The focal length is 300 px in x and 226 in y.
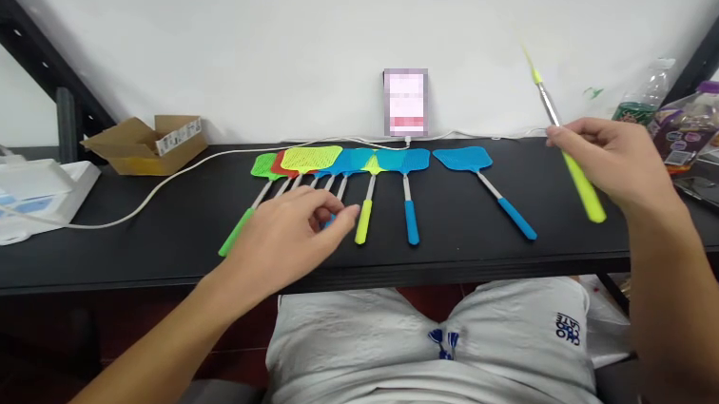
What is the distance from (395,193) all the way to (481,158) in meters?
0.201

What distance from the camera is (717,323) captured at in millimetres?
216

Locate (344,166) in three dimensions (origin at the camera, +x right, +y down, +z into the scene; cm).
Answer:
(-2.4, -8.5, 54.6)

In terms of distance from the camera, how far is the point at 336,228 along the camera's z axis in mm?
287

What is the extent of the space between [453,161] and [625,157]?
33.4 cm

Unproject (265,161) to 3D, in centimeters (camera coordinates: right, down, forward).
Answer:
(-16.4, -10.3, 58.8)

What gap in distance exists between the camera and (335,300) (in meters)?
0.523

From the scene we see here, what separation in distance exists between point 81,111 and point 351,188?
20.97 inches

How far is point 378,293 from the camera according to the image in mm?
543

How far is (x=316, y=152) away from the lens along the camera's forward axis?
23.50 inches

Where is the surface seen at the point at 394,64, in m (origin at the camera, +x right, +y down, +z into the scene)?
(0.072, -0.390, 0.597)

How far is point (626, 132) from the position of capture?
0.690 ft

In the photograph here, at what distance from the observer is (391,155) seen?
0.571 metres

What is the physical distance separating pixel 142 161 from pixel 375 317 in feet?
1.679

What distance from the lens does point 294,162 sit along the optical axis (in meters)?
0.568

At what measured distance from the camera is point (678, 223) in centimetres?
20.1
